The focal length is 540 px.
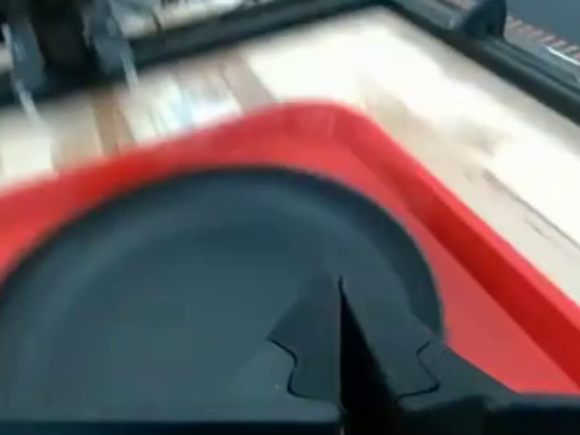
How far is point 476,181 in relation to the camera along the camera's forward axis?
1.262ft

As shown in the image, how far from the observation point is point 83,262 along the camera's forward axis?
33.4 centimetres

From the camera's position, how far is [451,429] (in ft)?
0.161

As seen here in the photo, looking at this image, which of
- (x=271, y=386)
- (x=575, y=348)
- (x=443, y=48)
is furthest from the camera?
(x=443, y=48)

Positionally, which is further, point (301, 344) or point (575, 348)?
point (575, 348)

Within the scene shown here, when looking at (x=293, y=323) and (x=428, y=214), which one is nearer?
(x=293, y=323)

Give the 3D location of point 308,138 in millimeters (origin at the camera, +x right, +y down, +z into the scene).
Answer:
(15, -66, 443)

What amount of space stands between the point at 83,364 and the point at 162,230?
10.1 centimetres

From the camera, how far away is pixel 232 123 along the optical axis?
43.5 cm

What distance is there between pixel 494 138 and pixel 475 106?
46 mm

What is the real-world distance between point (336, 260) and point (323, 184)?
0.182ft

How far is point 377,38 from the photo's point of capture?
568mm

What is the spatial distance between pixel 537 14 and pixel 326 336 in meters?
2.848

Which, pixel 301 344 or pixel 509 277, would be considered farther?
pixel 509 277

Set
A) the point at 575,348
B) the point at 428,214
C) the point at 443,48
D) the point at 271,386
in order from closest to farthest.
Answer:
the point at 271,386 → the point at 575,348 → the point at 428,214 → the point at 443,48

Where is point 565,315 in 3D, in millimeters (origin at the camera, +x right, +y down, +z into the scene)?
(139, 49, 274)

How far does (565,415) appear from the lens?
0.117 ft

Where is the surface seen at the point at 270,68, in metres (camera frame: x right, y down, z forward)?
(-0.021, -0.152, 0.542)

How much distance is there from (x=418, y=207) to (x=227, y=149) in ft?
0.543

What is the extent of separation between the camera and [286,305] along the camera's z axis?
0.309 meters

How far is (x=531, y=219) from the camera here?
0.352m

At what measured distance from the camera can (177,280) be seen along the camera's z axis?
1.082 ft

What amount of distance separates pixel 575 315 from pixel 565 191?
12.5 cm
